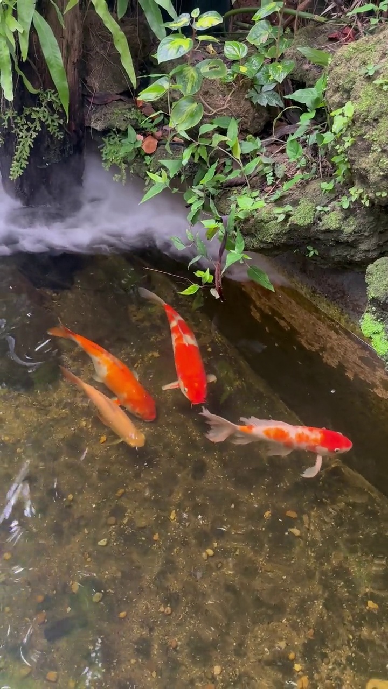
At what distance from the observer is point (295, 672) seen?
2439mm

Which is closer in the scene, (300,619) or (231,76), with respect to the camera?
(300,619)

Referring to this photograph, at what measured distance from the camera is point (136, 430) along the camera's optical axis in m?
3.13

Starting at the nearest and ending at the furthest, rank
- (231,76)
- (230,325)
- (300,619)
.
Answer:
(300,619) < (231,76) < (230,325)

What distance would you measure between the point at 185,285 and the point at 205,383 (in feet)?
3.84

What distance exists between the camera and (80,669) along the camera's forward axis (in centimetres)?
241

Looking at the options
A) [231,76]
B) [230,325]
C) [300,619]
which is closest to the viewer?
[300,619]

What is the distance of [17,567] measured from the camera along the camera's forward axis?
8.80 ft

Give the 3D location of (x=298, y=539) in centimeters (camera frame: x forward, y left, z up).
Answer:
(283, -66, -123)

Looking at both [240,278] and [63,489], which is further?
[240,278]

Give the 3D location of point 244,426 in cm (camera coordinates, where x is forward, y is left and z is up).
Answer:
(311, -35, -56)

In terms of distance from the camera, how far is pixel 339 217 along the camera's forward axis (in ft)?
9.48

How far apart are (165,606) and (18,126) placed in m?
3.69

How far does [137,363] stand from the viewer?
3537 millimetres

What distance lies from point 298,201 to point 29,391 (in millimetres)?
2384

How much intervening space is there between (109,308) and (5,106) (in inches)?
70.4

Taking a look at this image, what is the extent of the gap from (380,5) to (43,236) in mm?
3370

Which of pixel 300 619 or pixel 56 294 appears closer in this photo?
pixel 300 619

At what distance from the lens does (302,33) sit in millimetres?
3197

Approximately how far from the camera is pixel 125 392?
317cm

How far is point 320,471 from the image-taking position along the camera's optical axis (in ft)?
10.0

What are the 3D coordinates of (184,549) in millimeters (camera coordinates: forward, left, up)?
(2787, 62, -1271)

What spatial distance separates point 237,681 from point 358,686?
0.64 m
